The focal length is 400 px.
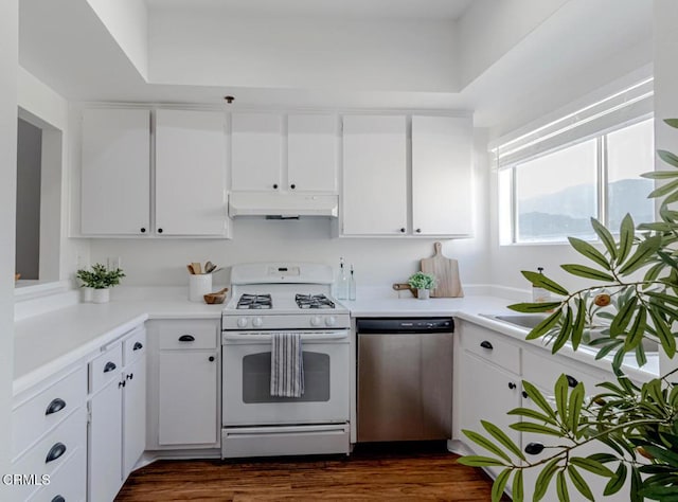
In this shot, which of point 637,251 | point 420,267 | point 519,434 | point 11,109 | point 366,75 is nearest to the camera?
point 637,251

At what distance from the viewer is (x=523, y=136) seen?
8.96ft

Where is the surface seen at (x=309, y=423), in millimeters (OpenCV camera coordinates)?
(-175, 1036, 2408)

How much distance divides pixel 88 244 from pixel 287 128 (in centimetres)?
166

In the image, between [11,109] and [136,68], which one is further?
[136,68]

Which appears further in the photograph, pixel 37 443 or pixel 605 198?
pixel 605 198

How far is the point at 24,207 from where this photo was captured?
2.81 metres

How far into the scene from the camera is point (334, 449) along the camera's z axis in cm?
241

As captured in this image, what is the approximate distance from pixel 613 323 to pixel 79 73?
276cm

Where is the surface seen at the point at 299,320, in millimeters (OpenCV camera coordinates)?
(-237, 415, 2393)

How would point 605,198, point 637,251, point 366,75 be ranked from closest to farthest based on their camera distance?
point 637,251 < point 605,198 < point 366,75

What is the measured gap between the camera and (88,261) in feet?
9.48

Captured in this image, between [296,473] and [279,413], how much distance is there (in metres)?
0.34

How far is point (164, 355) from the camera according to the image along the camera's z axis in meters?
2.35

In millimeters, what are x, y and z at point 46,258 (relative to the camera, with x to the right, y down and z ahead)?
(-1882, 51, 2572)

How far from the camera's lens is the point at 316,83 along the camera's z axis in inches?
98.3

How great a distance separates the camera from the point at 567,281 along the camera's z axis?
233 centimetres

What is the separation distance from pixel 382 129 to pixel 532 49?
42.7 inches

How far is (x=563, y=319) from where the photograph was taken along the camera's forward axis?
0.68 metres

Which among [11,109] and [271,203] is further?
[271,203]

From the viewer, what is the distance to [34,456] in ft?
4.03

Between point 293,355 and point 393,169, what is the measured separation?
1.46 meters

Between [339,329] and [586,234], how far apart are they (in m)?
1.51
